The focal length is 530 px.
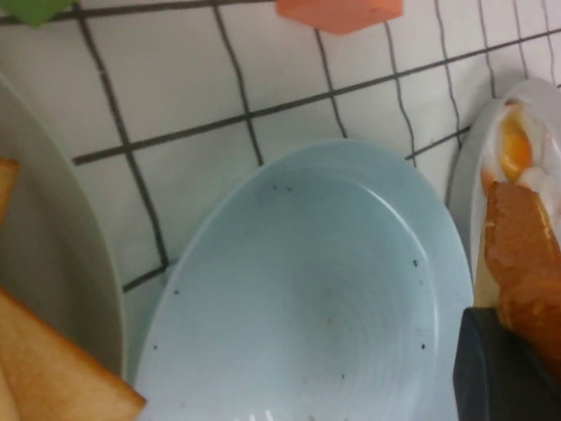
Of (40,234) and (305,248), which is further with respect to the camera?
(305,248)

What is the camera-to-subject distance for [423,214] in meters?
0.248

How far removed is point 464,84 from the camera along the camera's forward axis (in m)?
0.298

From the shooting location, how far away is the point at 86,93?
0.155 m

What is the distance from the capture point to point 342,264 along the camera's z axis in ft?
0.737

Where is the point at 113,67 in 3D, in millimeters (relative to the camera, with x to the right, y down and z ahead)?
(-49, -42, 160)

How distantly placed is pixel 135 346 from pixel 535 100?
29.8 centimetres

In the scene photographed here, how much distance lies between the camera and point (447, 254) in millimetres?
257

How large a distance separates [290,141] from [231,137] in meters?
0.029

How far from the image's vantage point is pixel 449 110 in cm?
28.6

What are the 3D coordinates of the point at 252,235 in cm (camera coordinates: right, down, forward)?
(-1.0, 0.9, 19.0)

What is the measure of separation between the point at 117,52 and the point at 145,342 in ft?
0.286

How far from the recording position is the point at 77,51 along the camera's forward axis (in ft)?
0.503

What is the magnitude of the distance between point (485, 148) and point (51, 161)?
234mm

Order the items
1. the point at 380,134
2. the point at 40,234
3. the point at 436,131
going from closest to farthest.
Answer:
the point at 40,234 → the point at 380,134 → the point at 436,131

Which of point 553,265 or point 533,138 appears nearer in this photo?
point 553,265

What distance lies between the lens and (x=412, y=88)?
0.263m
